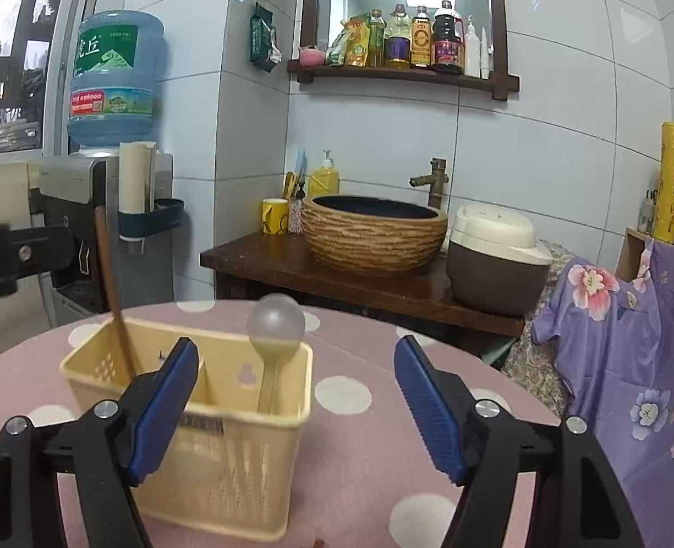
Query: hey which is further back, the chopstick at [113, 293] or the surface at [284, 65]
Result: The surface at [284, 65]
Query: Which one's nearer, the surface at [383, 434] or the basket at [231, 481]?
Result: The basket at [231, 481]
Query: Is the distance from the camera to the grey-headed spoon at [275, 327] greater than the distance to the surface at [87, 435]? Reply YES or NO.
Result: YES
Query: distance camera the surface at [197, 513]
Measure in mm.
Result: 190 millimetres
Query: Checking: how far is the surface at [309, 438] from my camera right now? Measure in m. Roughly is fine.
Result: 0.32 metres
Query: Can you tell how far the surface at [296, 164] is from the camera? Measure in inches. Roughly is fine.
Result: 45 inches
